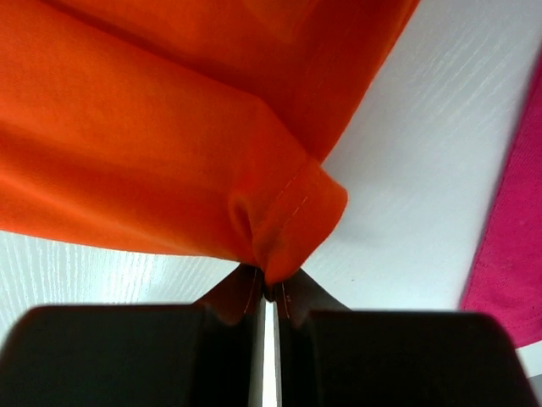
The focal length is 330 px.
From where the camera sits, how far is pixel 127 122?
0.341 ft

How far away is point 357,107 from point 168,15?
0.06 metres

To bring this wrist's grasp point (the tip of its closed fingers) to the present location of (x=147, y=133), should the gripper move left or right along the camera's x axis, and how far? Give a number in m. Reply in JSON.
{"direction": "left", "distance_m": 0.039}

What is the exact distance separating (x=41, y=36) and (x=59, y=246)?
0.10m

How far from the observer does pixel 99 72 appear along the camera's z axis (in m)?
0.09

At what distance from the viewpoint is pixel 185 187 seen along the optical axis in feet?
0.40

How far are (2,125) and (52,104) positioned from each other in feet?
0.07

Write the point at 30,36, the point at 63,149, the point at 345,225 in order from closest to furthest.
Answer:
the point at 30,36 → the point at 63,149 → the point at 345,225

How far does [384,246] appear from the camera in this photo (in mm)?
151

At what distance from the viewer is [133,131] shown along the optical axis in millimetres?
106

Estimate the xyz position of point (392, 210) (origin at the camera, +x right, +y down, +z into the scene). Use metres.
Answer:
(0.049, 0.001, 0.135)

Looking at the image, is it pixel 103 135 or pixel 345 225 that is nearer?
pixel 103 135

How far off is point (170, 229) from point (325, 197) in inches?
2.42

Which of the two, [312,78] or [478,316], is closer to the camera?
[478,316]

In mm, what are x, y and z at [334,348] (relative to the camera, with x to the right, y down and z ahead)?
(6, 13, 31)

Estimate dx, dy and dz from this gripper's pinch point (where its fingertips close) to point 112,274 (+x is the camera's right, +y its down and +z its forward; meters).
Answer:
(-0.084, 0.018, 0.026)

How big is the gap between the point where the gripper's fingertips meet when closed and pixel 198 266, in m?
0.04

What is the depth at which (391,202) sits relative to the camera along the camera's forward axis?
5.20 inches

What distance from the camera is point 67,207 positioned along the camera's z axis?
125 mm

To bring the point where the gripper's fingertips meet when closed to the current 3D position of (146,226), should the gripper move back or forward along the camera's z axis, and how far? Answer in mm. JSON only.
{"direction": "back", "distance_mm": 22}

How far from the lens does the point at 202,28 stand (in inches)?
3.43

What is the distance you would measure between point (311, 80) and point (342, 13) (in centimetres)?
1.9

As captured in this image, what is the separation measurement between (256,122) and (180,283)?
112 millimetres

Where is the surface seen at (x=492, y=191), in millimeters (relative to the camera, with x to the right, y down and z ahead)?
(84, -6, 124)

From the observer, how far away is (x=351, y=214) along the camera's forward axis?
13.8 cm

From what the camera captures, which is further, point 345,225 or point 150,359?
point 345,225

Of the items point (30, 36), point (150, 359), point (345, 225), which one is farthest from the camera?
point (345, 225)
